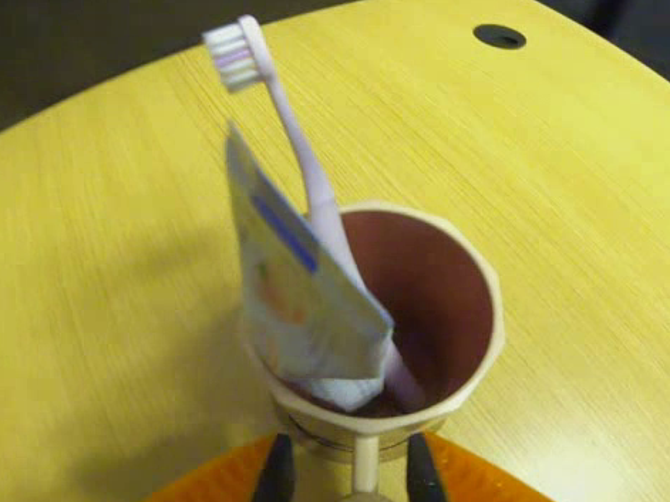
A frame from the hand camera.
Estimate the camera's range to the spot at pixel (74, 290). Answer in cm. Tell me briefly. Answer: From the viewpoint of this photo, the spot at pixel (74, 290) is 24.4 centimeters away.
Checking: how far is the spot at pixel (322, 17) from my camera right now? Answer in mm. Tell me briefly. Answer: The z-distance from the camera to the spot at pixel (322, 17) is 393 millimeters.
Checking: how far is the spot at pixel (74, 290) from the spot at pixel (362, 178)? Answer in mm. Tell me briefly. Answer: distance from the spot at pixel (74, 290) to the spot at pixel (362, 178) is roughly 198 millimeters
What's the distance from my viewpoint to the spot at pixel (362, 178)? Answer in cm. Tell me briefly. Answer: Looking through the camera, the spot at pixel (362, 178) is about 28.7 centimeters away.
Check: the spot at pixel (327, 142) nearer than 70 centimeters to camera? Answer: yes
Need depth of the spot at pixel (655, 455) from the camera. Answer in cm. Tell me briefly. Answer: The z-distance from the camera to the spot at pixel (655, 455) is 17.9 centimeters.
